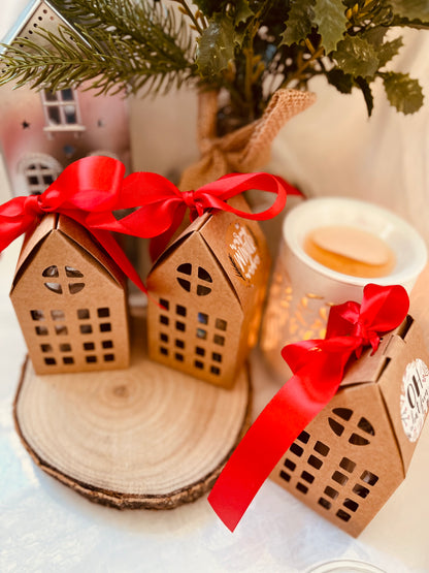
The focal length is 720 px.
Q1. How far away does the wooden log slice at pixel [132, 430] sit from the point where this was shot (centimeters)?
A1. approx. 50.9cm

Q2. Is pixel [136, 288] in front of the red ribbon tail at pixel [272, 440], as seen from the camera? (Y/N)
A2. N

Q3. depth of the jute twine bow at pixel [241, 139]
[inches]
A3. approx. 19.9in

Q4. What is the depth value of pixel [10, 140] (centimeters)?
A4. approx. 49.9cm

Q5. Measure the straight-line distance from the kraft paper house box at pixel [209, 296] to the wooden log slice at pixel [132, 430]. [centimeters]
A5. approx. 11.2cm

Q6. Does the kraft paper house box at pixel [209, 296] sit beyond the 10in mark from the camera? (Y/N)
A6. Y

